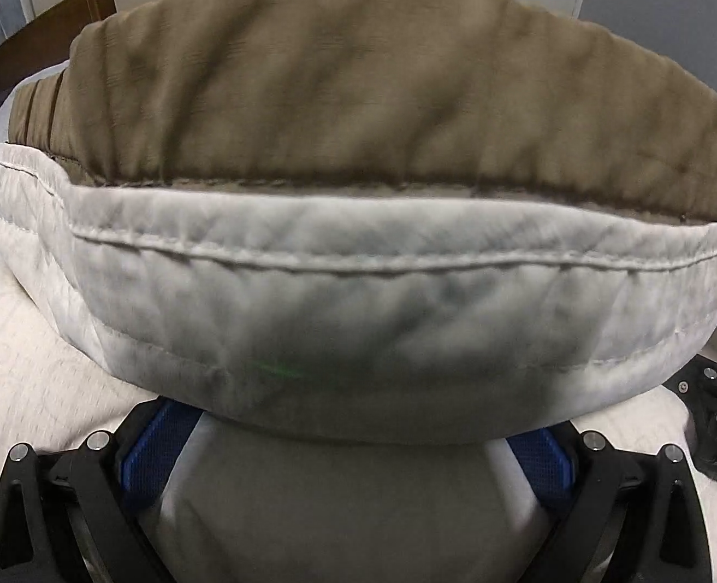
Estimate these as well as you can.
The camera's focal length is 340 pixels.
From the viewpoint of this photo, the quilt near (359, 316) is 5.6 cm away.
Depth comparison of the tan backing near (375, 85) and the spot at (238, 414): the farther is the spot at (238, 414).
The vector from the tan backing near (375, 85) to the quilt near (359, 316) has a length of 3.7 cm.
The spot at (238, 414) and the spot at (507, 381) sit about 6.3 cm from each other.
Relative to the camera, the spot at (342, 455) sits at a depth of 9.1 cm.
